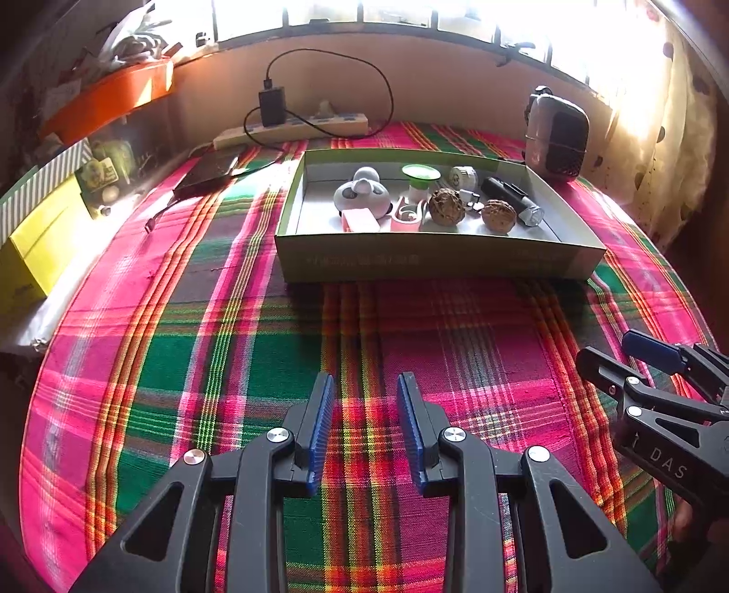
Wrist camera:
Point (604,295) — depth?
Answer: Around 17.0 cm.
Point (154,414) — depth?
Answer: Around 11.1 cm.
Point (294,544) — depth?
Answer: Around 8.1 cm.
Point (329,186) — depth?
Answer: Around 24.8 cm.
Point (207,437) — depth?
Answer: Around 10.8 cm.
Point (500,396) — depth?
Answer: Around 12.4 cm.
